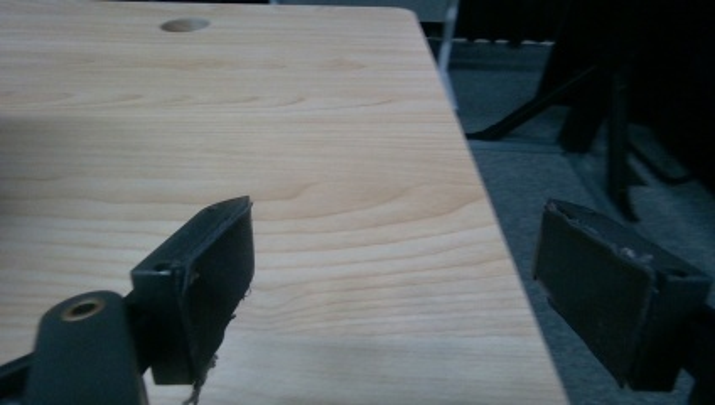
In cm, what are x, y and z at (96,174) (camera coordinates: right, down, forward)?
(-14.4, -1.6, 20.1)

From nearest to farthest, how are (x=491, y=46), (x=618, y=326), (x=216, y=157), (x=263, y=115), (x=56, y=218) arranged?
(x=618, y=326) < (x=56, y=218) < (x=216, y=157) < (x=263, y=115) < (x=491, y=46)

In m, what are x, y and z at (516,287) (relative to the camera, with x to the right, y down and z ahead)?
(0.066, 0.035, 0.151)

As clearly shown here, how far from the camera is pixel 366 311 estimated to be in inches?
5.63

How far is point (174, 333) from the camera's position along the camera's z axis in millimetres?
66

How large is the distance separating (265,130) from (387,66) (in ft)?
0.440

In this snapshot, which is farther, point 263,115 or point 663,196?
point 663,196

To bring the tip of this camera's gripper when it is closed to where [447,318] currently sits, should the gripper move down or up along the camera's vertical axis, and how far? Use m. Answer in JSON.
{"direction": "down", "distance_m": 0.036}

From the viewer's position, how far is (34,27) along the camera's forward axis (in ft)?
1.246

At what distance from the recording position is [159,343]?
0.067 metres

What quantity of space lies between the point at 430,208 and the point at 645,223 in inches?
47.46

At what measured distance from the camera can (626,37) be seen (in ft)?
3.224

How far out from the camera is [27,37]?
357 millimetres

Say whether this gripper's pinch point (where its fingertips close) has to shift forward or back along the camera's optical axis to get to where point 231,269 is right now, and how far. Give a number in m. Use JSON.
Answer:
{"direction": "back", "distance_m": 0.027}

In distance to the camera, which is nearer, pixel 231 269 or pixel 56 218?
pixel 231 269

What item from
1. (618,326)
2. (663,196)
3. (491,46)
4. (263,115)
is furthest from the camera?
(491,46)

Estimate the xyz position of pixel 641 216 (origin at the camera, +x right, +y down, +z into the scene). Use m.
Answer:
(0.858, 0.040, 1.090)

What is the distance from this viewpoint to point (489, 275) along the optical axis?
0.508 ft

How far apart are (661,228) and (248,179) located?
4.210ft

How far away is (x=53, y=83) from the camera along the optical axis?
0.283m

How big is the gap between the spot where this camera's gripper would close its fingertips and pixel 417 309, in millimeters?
48

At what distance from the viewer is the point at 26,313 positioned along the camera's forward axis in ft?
0.458

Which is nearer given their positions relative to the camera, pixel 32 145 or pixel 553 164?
pixel 32 145

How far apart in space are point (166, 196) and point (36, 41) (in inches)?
11.93

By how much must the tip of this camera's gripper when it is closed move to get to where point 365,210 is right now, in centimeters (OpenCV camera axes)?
(-0.4, -0.5, 7.1)

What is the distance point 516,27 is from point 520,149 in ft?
3.342

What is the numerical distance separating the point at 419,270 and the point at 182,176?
13.8 centimetres
